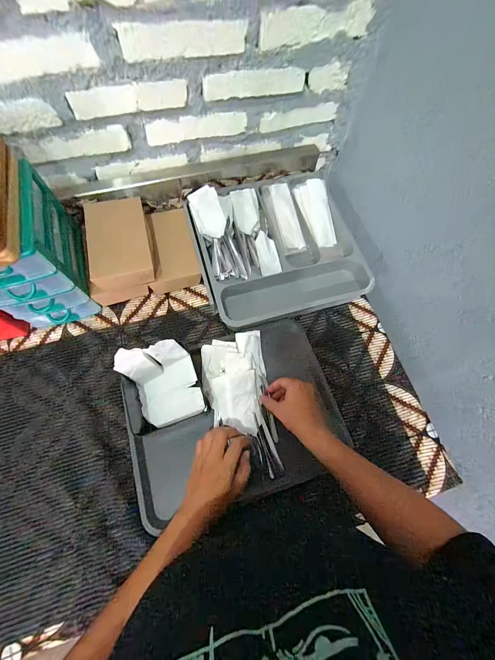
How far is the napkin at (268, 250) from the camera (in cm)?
59.1
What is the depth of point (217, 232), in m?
0.553
